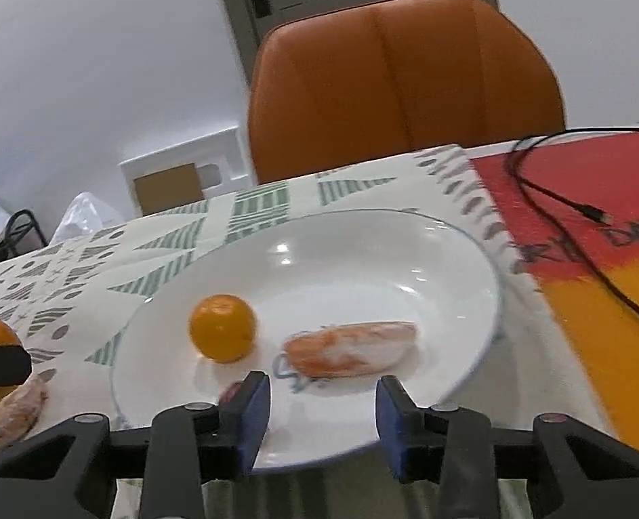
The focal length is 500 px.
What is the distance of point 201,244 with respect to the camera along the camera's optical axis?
0.436 m

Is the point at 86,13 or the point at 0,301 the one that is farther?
the point at 86,13

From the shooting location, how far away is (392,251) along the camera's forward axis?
0.995ft

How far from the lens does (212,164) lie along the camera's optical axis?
1732 millimetres

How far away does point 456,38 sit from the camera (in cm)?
70.9

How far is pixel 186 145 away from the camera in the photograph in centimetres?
169.2

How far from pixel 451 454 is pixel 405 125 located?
73.3 cm

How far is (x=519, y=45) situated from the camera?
2.199 ft

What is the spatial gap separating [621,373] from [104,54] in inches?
70.29

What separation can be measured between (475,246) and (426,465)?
188 millimetres

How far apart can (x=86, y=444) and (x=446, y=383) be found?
0.149 m

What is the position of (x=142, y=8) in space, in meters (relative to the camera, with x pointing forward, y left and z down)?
(1.479, 0.594, -0.845)

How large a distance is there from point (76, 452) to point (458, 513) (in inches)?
2.37

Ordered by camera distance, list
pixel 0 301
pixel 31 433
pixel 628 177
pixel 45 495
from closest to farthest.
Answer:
pixel 45 495 < pixel 31 433 < pixel 628 177 < pixel 0 301

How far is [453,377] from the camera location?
0.192m

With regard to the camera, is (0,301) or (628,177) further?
(0,301)

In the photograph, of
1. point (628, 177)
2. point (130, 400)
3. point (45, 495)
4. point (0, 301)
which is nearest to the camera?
point (45, 495)

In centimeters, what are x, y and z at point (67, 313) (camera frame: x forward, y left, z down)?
(37.5, 20.6, 4.4)

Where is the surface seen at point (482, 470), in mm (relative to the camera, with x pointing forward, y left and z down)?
(70, -25, 32)

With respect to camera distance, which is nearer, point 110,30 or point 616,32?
point 616,32

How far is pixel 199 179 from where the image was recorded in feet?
5.746

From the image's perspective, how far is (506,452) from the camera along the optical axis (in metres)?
0.083

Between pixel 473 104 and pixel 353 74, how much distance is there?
19.0 cm
